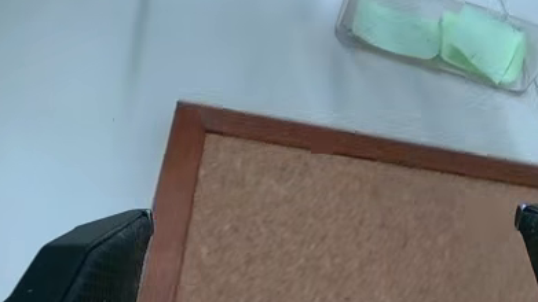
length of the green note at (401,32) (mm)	67
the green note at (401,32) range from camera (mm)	397
